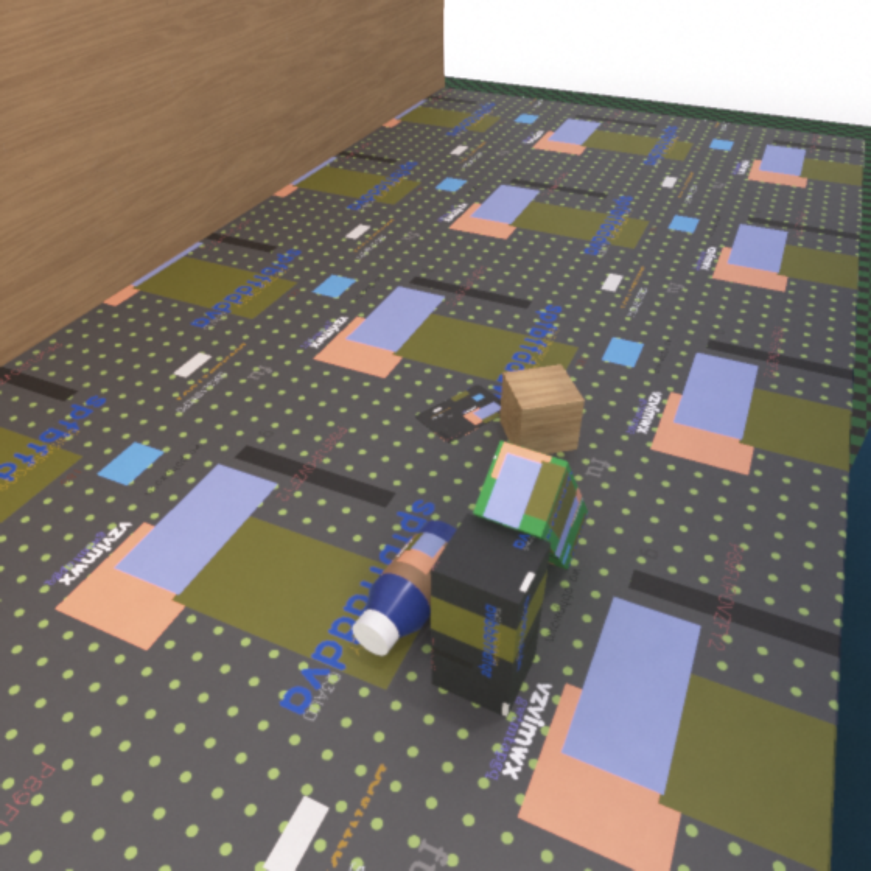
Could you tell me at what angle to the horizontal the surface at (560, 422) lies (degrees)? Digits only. 90
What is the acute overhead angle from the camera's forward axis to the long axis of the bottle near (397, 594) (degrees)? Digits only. 32
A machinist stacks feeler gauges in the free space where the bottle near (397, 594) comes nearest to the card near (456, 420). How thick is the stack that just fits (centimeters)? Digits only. 14
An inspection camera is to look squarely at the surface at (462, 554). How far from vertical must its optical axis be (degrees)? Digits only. 0
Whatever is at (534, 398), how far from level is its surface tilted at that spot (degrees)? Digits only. 1
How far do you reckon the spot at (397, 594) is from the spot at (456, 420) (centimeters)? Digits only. 26
